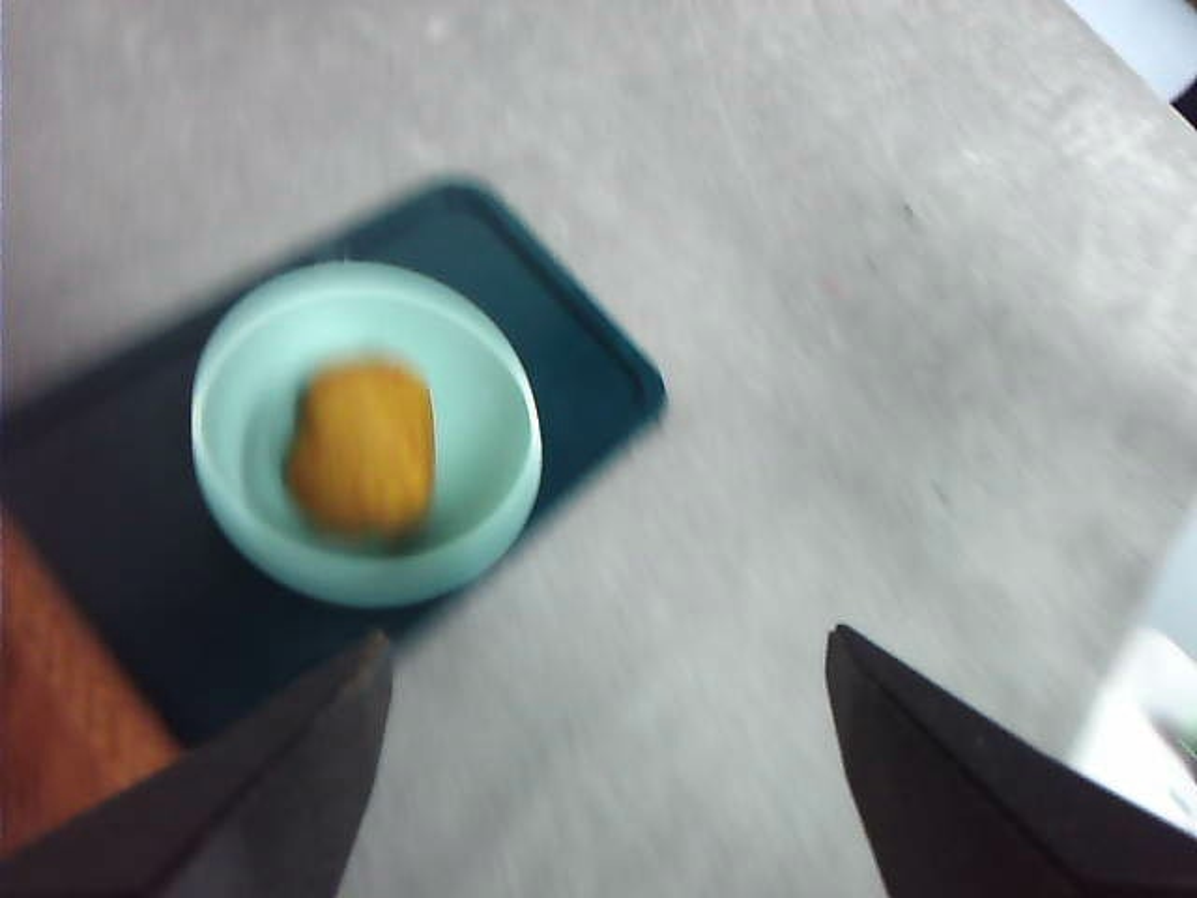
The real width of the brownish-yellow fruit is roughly 0.053m.
